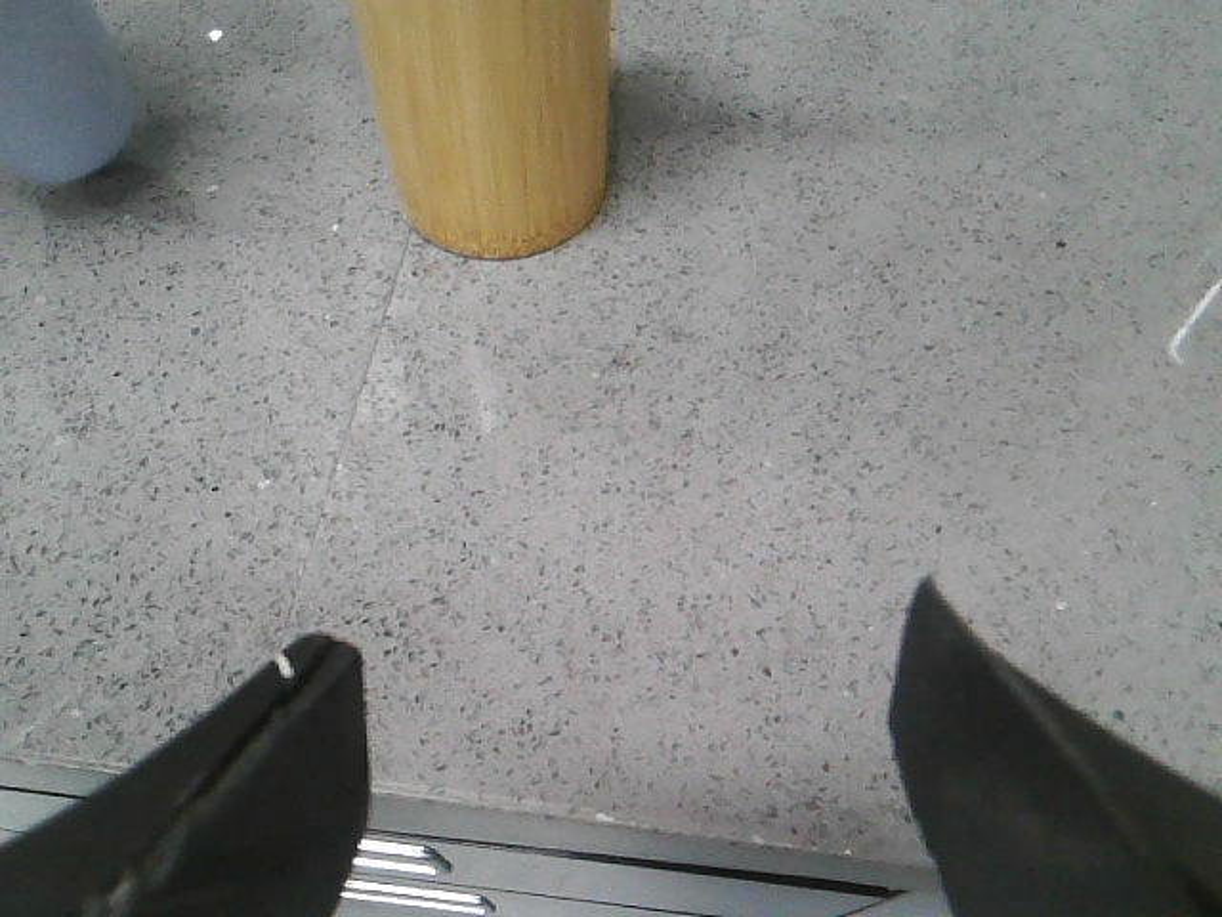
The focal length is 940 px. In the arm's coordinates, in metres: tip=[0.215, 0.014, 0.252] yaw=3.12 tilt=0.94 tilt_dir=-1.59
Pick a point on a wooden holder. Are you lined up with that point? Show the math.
Wooden holder: at (489, 86)
Spot straight below the gripper: (638, 881)
Error right in the image ~ -0.036 m
Error up in the image ~ 0.200 m
Image right, in the arm's axes = (cos(yaw), sin(yaw)) = (cos(3.12), sin(3.12)) = (-1.000, 0.022)
Image up, in the arm's axes = (-sin(yaw), cos(yaw)) = (-0.022, -1.000)
Move = error right * image right + error up * image up = -0.036 * (-1.000, 0.022) + 0.200 * (-0.022, -1.000) = (0.032, -0.201) m
New position = tip + move = (0.215, 0.014) + (0.032, -0.201) = (0.247, -0.187) m
Length of the move = sqrt(0.032**2 + (-0.201)**2) = 0.204 m
Lined up (within 0.02 m)? 0.204 >= 0.02, so no
